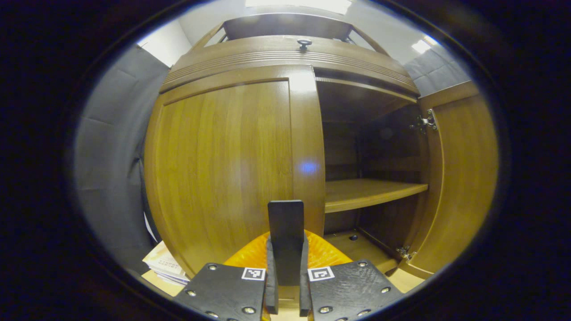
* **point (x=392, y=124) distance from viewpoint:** 0.33m.
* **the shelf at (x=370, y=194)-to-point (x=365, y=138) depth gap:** 0.27m.
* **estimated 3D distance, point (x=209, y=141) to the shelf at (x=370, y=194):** 0.28m.
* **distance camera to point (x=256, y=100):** 0.18m.
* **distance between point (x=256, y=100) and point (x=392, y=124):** 0.40m.
